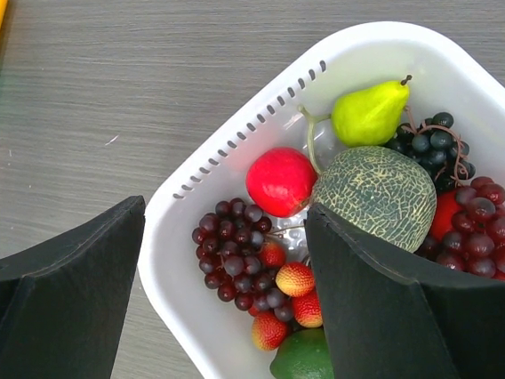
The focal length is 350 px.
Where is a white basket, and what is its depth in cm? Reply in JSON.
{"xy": [362, 56], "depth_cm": 30.9}
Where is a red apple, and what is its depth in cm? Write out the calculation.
Position in the image: (283, 176)
Edge pixels: (260, 207), (304, 155)
Size in pixels = √((304 − 260)² + (207 − 155)²) = 68 px
Physical size ≈ 7.5 cm
Depth = focal length × physical size ÷ size in pixels = 350 × 7.5 ÷ 68 = 38.6 cm
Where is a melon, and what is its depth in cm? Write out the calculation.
Position in the image: (380, 189)
Edge pixels: (329, 164), (432, 218)
Size in pixels = √((432 − 329)² + (218 − 164)²) = 116 px
Physical size ≈ 10.1 cm
Depth = focal length × physical size ÷ size in pixels = 350 × 10.1 ÷ 116 = 30.5 cm
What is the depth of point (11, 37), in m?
0.572
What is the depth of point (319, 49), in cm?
29.8
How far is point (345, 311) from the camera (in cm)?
10.0
